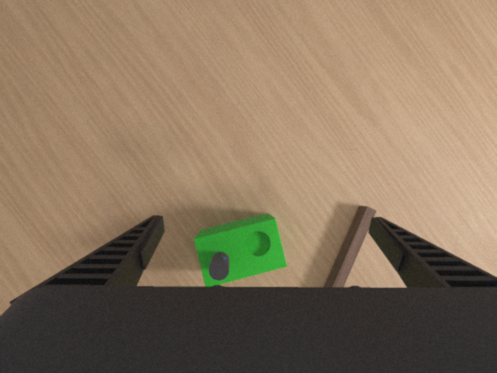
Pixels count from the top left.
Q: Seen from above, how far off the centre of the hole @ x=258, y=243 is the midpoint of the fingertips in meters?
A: 0.038 meters
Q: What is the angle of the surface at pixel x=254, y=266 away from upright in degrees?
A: 90 degrees
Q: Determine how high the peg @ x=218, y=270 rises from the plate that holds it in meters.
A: 0.031 meters
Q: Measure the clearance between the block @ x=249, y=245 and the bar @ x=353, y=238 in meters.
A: 0.069 meters
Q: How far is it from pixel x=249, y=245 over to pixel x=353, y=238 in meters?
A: 0.126 meters
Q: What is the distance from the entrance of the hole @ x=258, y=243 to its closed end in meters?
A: 0.006 meters
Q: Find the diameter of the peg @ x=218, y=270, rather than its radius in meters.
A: 0.018 meters
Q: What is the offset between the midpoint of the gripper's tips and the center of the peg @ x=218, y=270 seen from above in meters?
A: 0.060 meters
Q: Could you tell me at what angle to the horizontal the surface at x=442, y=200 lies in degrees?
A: 0 degrees
